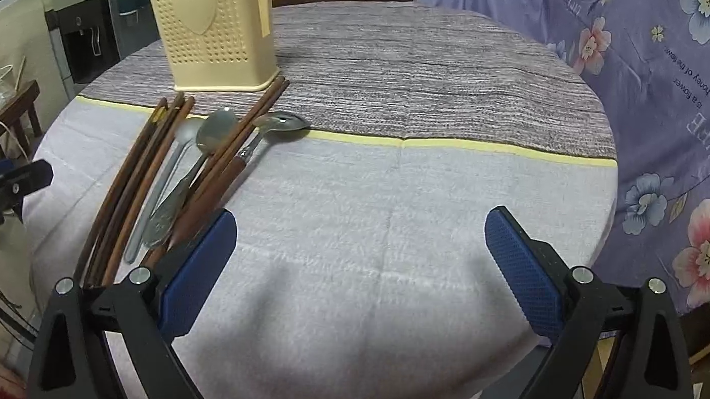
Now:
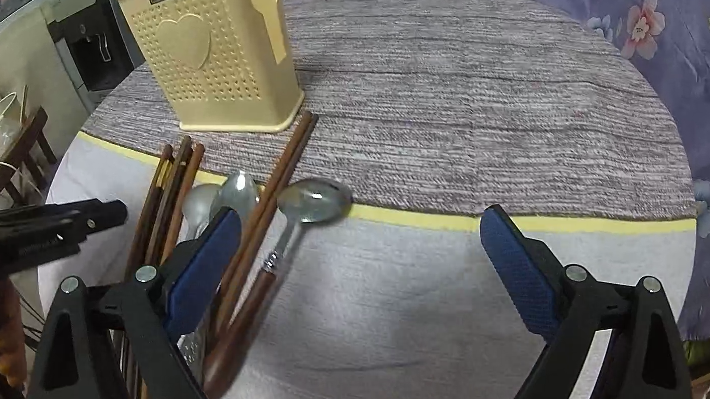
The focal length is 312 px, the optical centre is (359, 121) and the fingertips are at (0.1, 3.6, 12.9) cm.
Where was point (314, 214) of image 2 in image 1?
[280, 128]
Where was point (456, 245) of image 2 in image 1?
[388, 154]
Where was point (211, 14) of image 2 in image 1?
out of view
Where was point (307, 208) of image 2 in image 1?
[276, 125]
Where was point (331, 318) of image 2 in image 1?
[285, 195]
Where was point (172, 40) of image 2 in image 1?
[185, 9]
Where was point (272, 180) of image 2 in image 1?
[249, 115]
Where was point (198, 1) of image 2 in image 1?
out of view
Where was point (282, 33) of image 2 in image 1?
[269, 17]
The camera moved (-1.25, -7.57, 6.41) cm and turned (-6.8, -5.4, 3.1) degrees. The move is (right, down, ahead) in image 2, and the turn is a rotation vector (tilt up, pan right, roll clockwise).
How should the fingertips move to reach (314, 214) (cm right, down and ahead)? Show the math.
In image 1: (280, 128)
Lens distortion: small
Without the rotation = (280, 128) rotated by (6.8, 5.4, -3.1) degrees = (310, 95)
Shift in y = 95 - 214 = -119 px
Pixels from centre = 95 - 121 = -26 px
Depth = (focal length * move down - pixels from centre * move ahead) / shift = (312 * (-7.57) - (-26) * 6.41) / (-119) = (-2361.84 - (-166.66)) / (-119) = -2195.18 / (-119) = 18.4 cm
Right of the camera ≈ -2.8 cm
Down from the camera ≈ 5.7 cm
From the fingertips = (right, down, depth) - fingertips = (-2.8, 5.7, 18.4) - (0.1, 3.6, 12.9) = (-2.9, 2.1, 5.5) cm
Between the fingers? no
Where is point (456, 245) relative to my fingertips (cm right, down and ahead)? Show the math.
In image 1: (388, 154)
Lens distortion: too large to triangulate
Depth by eye ≈ 16.2 cm
Right of the camera ≈ 5.5 cm
Down from the camera ≈ 7.1 cm
From the fingertips = (right, down, depth) - fingertips = (5.5, 7.1, 16.2) - (0.1, 3.6, 12.9) = (5.4, 3.5, 3.3) cm
Between the fingers? no
